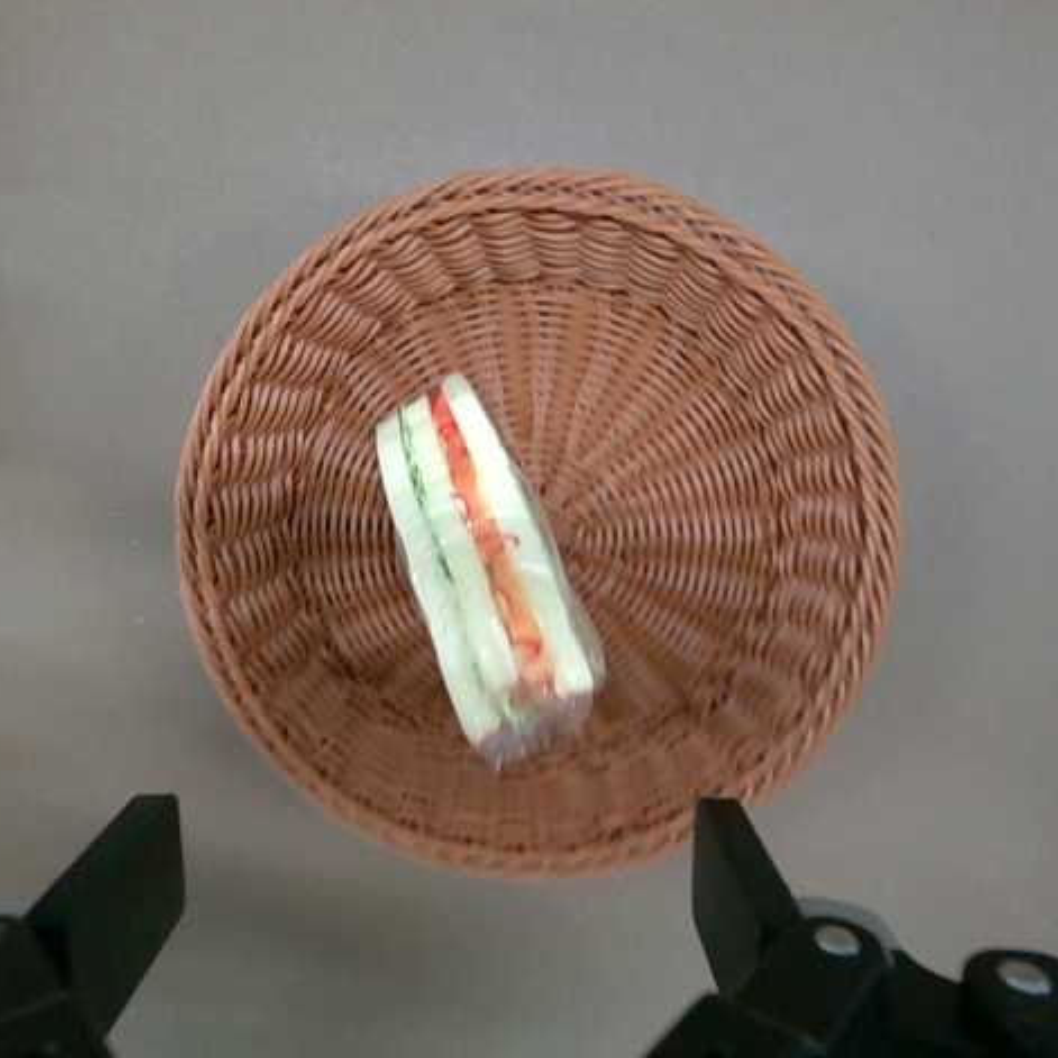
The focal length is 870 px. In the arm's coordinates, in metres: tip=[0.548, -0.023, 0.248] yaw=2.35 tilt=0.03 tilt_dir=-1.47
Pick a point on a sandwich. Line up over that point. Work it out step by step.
Sandwich: pixel (484, 573)
Spot straight below the gripper: (478, 625)
Error right in the picture ≈ 0.001 m
Error up in the picture ≈ 0.014 m
Picture right, in the arm's axes = (cos(yaw), sin(yaw)) = (cos(2.35), sin(2.35)) = (-0.703, 0.711)
Picture up, in the arm's axes = (-sin(yaw), cos(yaw)) = (-0.711, -0.703)
Move = error right × picture right + error up × picture up = 0.001 × (-0.703, 0.711) + 0.014 × (-0.711, -0.703) = (-0.011, -0.009) m
Goal = tip + move = (0.548, -0.023) + (-0.011, -0.009) = (0.537, -0.032) m
Length of the move = √((-0.011)² + (-0.009)²) = 0.014 m
Lined up before the move (within 0.02 m)? 0.014 < 0.02, so yes
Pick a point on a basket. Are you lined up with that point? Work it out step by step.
Basket: pixel (728, 430)
Spot straight below the gripper: (478, 625)
Error right in the picture ≈ 0.106 m
Error up in the picture ≈ 0.061 m
Picture right, in the arm's axes = (cos(yaw), sin(yaw)) = (cos(2.35), sin(2.35)) = (-0.703, 0.711)
Picture up, in the arm's axes = (-sin(yaw), cos(yaw)) = (-0.711, -0.703)
Move = error right × picture right + error up × picture up = 0.106 × (-0.703, 0.711) + 0.061 × (-0.711, -0.703) = (-0.118, 0.032) m
Goal = tip + move = (0.548, -0.023) + (-0.118, 0.032) = (0.430, 0.009) m
Length of the move = √((-0.118)² + 0.032²) = 0.122 m
Lined up (within 0.02 m)? 0.122 ≥ 0.02, so no
